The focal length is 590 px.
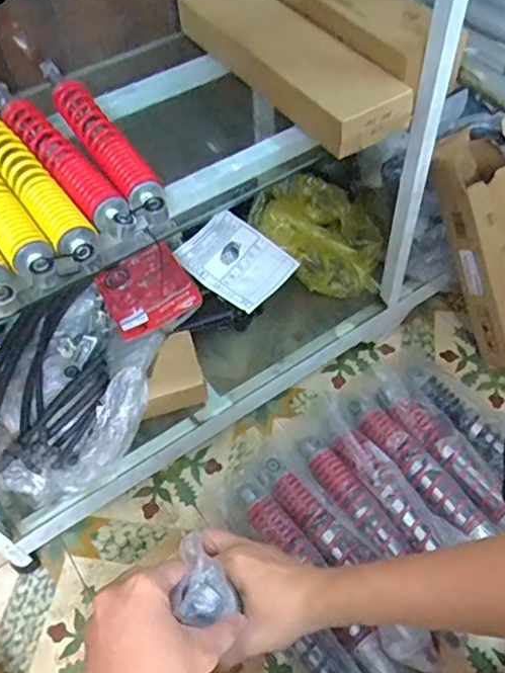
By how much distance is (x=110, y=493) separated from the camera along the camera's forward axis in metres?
0.89

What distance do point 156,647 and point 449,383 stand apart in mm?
756

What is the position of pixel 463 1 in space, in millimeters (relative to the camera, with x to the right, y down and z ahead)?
(229, -364, 635)

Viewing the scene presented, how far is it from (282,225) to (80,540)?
62.5 cm

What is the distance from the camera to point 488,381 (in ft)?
3.46

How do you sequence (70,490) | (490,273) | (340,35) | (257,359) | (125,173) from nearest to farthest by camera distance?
(125,173), (340,35), (70,490), (490,273), (257,359)

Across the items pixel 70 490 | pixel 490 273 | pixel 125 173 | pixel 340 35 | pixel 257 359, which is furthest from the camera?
pixel 257 359

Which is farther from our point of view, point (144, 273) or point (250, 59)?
point (144, 273)

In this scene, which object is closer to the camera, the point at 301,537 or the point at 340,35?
the point at 340,35

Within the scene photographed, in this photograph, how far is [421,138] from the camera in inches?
30.11

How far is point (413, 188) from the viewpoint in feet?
2.73

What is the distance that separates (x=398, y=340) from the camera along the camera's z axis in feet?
3.63

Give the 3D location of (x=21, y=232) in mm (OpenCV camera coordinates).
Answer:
(-235, -106, 605)

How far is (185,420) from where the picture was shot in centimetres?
92.7

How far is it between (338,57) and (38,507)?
2.379 ft

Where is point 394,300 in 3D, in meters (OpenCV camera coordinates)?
(0.255, -0.065, 1.056)

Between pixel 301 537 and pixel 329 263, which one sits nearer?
pixel 301 537

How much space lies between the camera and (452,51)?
0.69 meters

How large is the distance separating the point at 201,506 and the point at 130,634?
582 mm

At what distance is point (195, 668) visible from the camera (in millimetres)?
376

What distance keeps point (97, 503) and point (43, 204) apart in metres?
0.47

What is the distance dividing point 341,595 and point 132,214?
42.2 centimetres

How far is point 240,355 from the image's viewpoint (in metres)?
1.07
